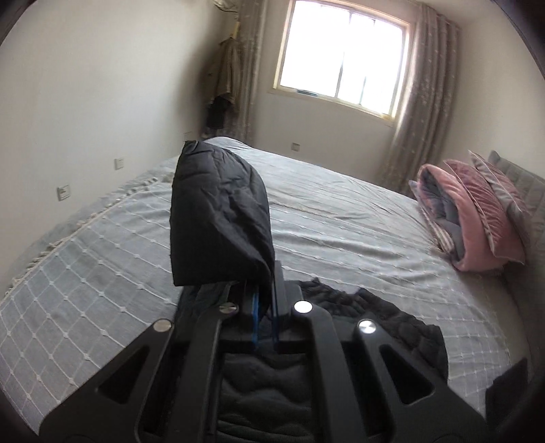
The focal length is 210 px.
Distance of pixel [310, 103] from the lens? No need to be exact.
~2.1 metres

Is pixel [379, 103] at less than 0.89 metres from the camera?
nope

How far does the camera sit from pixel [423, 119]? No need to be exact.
~1.7 metres

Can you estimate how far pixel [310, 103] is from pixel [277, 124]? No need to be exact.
~0.5 metres

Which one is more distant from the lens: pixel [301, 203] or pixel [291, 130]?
pixel [291, 130]

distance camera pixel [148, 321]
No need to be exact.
~0.3 metres

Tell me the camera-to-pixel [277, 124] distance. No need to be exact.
~2.3 metres

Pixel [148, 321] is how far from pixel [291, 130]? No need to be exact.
~2.4 metres

